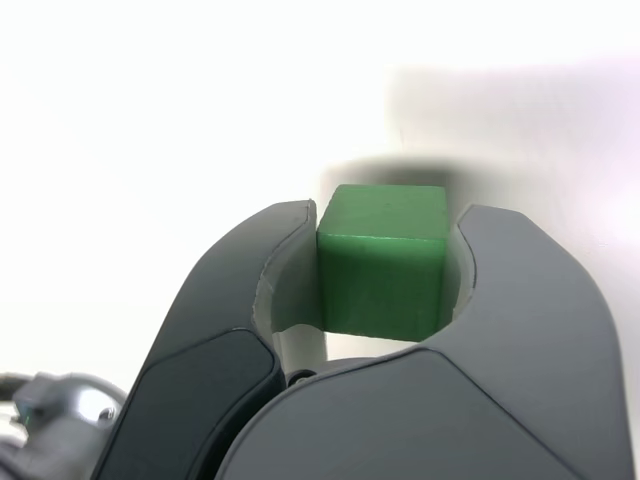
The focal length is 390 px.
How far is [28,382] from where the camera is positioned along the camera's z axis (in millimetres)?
359

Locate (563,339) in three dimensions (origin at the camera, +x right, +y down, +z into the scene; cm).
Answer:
(4.0, 1.6, 6.3)

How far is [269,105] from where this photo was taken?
0.214 metres

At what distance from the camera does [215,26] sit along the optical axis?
0.661 feet

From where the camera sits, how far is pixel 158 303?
0.972 feet

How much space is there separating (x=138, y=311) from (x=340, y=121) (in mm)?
216

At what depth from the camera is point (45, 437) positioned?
32.5cm

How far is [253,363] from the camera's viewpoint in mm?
68

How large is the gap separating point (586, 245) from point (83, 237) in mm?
326

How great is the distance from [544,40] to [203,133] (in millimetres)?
181

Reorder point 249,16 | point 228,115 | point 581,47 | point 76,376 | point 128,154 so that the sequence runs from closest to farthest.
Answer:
point 581,47
point 249,16
point 228,115
point 128,154
point 76,376

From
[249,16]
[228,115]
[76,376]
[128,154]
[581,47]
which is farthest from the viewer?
[76,376]

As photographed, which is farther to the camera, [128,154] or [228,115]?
[128,154]

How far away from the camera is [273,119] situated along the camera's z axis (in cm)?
21.7

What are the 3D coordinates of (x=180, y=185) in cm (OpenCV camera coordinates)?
(-8.7, -3.5, 24.7)

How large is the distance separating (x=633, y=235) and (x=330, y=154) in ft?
0.549

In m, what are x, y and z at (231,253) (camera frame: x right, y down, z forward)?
(-0.021, 0.003, 0.096)

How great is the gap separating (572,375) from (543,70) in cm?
17.3

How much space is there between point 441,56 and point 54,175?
255mm

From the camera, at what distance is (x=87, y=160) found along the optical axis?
25.3cm

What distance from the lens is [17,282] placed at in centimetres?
31.7

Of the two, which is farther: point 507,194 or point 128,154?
point 128,154

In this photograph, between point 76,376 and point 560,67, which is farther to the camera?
point 76,376
